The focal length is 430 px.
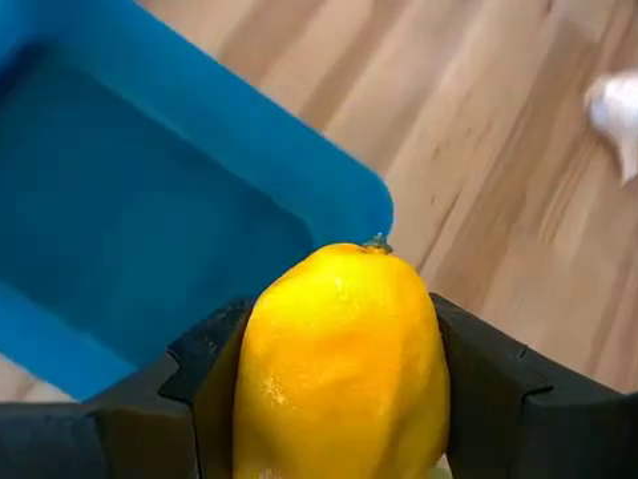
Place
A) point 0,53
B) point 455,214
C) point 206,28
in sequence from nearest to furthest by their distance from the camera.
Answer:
1. point 0,53
2. point 206,28
3. point 455,214

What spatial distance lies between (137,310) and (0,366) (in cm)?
6.0

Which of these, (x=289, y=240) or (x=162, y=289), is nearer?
(x=162, y=289)

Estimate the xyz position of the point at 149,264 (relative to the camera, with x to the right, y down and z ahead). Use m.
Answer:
(-0.081, 0.012, 0.201)

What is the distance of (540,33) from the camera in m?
0.307

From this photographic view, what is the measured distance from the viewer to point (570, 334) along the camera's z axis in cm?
26.8

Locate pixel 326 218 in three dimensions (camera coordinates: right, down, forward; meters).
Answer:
(0.003, -0.010, 0.211)

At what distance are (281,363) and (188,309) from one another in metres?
0.139

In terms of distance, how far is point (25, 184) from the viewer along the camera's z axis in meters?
0.189

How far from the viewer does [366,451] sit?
0.070m

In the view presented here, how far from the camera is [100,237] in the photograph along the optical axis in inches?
7.71

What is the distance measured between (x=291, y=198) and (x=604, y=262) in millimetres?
211

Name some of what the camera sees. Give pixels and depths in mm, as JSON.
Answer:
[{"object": "held lemon", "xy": [342, 366], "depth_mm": 74}]

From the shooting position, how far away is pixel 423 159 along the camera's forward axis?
259 millimetres

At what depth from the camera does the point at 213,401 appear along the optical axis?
6.8 centimetres

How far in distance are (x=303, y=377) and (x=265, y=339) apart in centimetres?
1.0

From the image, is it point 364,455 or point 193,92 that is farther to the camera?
point 193,92

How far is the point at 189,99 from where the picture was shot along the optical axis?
19.5 cm
